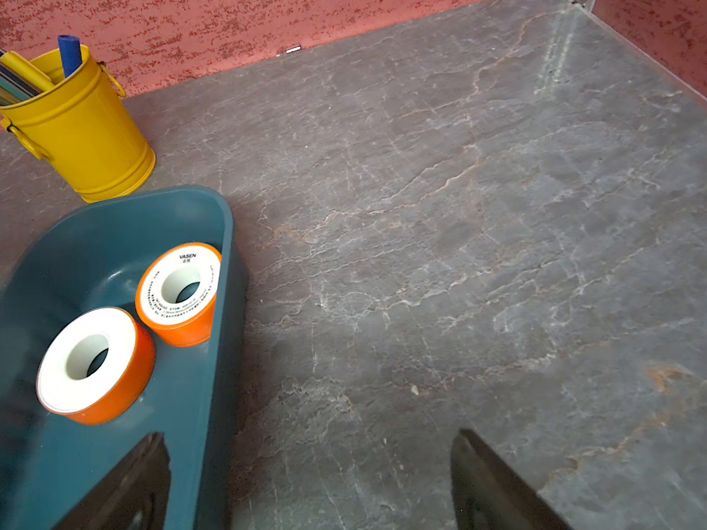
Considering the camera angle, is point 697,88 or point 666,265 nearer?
point 666,265

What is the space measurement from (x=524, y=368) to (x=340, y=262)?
133mm

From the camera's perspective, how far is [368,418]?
216 mm

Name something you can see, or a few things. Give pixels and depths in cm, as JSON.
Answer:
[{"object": "bucket", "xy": [83, 126], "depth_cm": 29.0}]

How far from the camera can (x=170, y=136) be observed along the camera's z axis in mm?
401

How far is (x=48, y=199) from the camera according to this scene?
1.193 feet

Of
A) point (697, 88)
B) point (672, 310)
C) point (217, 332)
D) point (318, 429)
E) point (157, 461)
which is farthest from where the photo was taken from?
point (697, 88)

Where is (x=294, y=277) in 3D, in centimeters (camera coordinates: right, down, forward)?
(-4.7, 0.9, 27.3)

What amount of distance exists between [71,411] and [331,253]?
20.0 cm

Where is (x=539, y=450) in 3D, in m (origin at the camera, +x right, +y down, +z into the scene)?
(0.094, 0.089, 0.203)

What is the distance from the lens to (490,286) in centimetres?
25.5

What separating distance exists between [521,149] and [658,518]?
0.789 ft

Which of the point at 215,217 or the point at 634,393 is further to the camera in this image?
the point at 215,217

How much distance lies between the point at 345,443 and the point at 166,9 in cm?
52.8

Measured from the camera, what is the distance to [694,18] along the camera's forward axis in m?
0.396

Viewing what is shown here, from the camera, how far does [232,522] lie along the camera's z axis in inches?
7.52

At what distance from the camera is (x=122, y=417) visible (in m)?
0.223

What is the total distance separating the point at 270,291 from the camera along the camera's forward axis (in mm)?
268
